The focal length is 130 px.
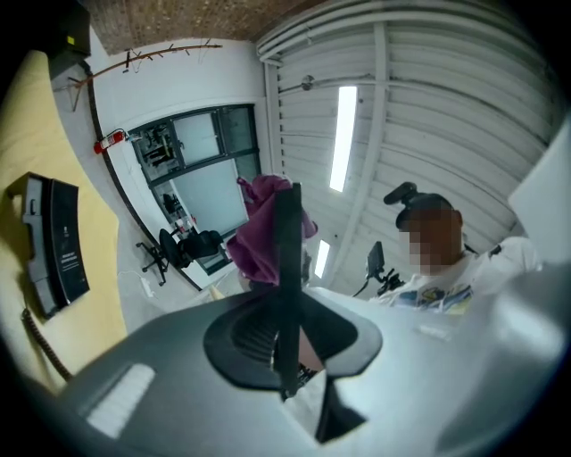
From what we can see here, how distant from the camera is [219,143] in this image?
2.02 meters

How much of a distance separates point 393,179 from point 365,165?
0.38m

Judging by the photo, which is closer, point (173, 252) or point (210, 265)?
point (173, 252)

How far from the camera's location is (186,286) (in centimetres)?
212.2

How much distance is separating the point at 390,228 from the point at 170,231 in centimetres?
353.0

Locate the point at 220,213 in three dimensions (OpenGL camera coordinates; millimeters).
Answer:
(-1395, 232, -2694)

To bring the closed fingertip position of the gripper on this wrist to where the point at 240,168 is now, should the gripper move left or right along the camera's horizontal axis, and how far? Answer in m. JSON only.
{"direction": "left", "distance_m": 0.942}

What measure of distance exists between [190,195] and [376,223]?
10.018ft

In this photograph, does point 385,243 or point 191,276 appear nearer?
point 385,243

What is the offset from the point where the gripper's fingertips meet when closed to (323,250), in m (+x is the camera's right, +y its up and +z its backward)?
(0.654, -0.407, -2.214)

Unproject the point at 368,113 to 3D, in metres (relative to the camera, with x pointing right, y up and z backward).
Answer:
(0.920, 1.237, -1.101)

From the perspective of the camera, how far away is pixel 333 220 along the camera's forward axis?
2.32m

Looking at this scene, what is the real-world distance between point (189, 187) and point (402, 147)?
307.6 cm

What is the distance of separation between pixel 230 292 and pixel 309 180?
2.96 m

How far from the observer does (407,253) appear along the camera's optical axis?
4.832ft

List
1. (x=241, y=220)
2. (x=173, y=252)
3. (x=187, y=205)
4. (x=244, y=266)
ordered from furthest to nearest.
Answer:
(x=241, y=220)
(x=187, y=205)
(x=173, y=252)
(x=244, y=266)

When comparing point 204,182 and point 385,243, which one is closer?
point 385,243

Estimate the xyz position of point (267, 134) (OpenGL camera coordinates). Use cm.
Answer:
(-35.0, 166.3, -218.9)

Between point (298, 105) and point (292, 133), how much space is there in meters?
0.48

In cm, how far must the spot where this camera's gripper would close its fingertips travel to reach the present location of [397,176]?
175.5

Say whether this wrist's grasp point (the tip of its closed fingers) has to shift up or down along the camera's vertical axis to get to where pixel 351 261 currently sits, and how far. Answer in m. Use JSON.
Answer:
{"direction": "down", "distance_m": 0.654}

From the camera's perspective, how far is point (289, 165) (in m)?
2.52

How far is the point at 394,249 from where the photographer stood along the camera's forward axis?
1.60 meters

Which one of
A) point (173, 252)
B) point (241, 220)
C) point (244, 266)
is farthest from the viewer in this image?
point (241, 220)

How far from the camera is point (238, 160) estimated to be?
2.43 m

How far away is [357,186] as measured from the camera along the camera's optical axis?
1.67 meters

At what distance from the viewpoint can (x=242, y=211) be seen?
3061 mm
